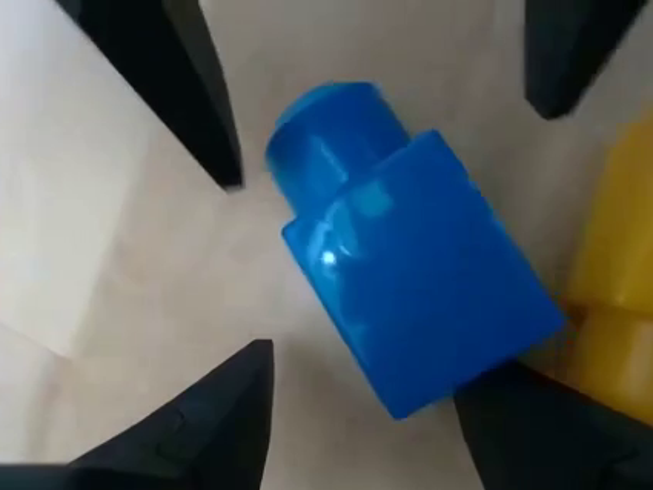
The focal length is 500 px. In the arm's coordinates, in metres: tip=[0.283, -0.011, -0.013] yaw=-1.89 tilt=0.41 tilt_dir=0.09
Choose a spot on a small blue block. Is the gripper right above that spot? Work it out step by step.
Small blue block: at (409, 269)
Where the gripper would land: (359, 367)
Gap right in the image ≈ 0.011 m
Gap up in the image ≈ 0.020 m
Image right, in the arm's axes = (cos(yaw), sin(yaw)) = (cos(-1.89), sin(-1.89)) = (-0.314, -0.949)
Image up, in the arm's axes = (-sin(yaw), cos(yaw)) = (0.949, -0.314)
Move = gap right * image right + gap up * image up = 0.011 * (-0.314, -0.949) + 0.020 * (0.949, -0.314) = (0.016, -0.017) m
New position = tip + move = (0.283, -0.011) + (0.016, -0.017) = (0.299, -0.028) m
Length of the move = sqrt(0.016^2 + (-0.017)^2) = 0.023 m
Lined up (within 0.02 m)? 0.023 >= 0.02, so no
